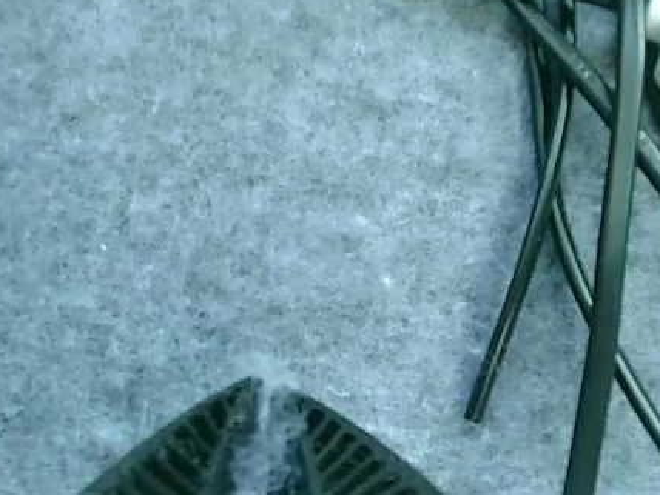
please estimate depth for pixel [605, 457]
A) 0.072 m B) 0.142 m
B
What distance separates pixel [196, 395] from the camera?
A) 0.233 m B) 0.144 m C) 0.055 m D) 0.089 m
B
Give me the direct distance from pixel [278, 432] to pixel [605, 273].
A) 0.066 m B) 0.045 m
A
